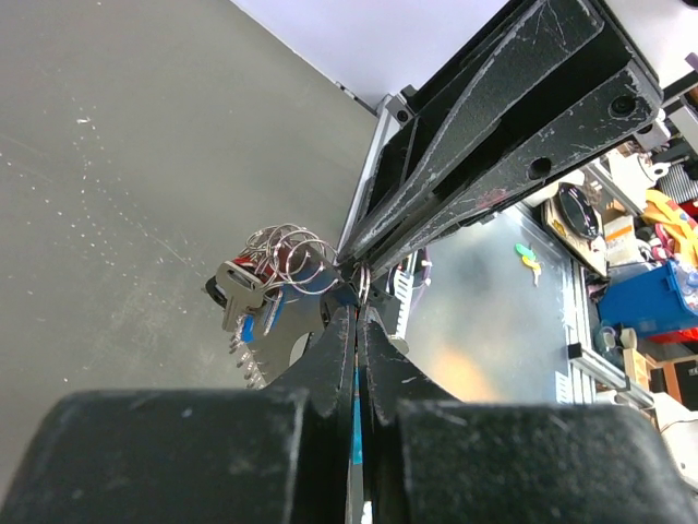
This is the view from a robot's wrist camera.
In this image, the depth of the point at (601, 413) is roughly 3.3 cm.
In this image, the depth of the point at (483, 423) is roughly 3.2 cm.
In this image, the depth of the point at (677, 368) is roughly 220.1 cm.
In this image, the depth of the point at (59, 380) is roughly 33.9 cm.
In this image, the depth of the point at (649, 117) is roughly 14.1 cm.
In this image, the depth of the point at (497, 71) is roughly 14.8 cm.
